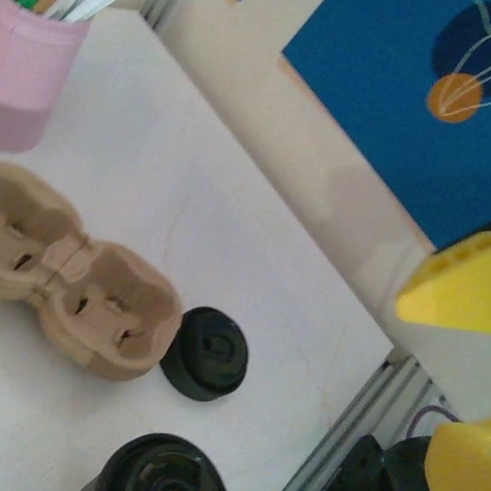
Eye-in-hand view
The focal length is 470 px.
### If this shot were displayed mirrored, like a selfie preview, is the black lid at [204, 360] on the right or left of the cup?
left

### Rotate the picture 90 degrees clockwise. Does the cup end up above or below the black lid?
above

